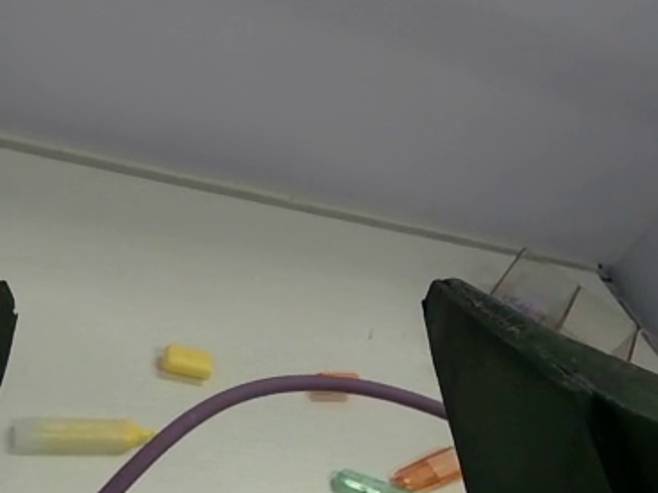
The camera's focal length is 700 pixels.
- How far is point (x=117, y=61) from where the picture was taken? (in centimeters) No need to be exact. Digits only.
= 70
- what is distance between point (x=117, y=61) and point (x=539, y=292)
(in centimeters) No need to be exact. Digits only.
= 54
- the depth at point (x=539, y=292)? (in centimeters) No need to be exact. Digits only.
= 85
- How far does point (x=472, y=111) lie from the point of view of this shot? (in centimeters) No need to be exact. Digits only.
= 86
